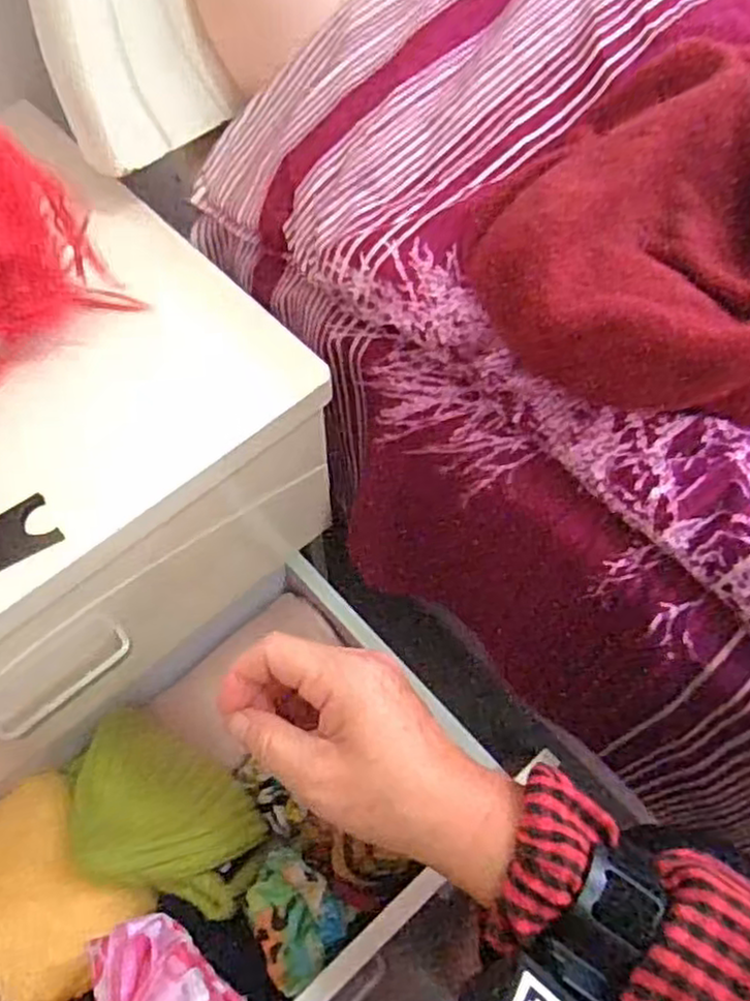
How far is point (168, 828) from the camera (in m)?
0.56
